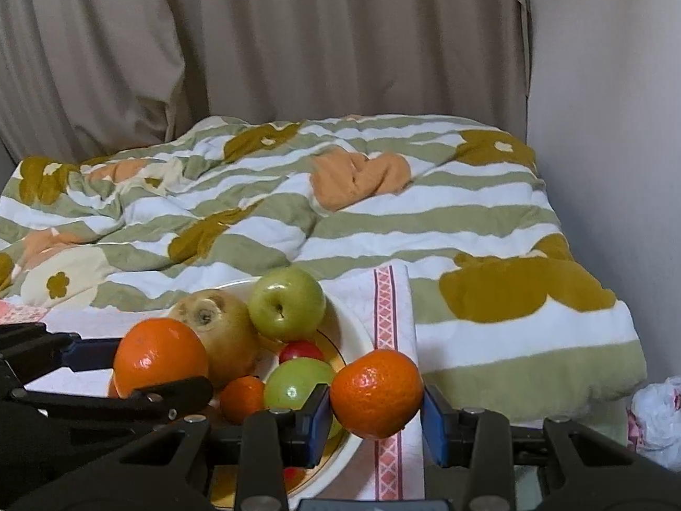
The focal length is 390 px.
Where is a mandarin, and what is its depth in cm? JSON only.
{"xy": [378, 391], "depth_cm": 12.5}
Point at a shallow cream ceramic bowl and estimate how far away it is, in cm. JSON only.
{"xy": [343, 339], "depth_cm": 28.0}
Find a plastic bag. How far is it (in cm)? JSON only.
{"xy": [668, 412], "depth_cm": 47.1}
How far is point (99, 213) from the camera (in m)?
0.837
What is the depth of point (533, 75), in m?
0.966
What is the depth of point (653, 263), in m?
0.585
